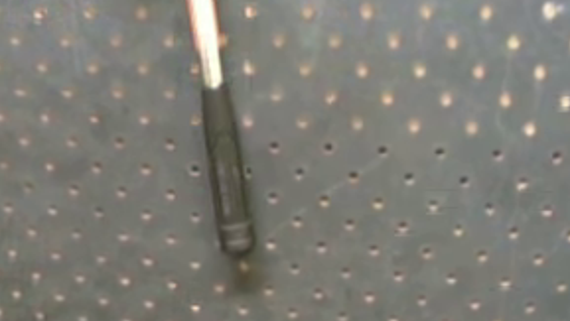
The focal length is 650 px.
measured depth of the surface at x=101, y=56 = 11.9 inches
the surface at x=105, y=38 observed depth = 11.9 inches
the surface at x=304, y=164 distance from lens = 12.4 inches
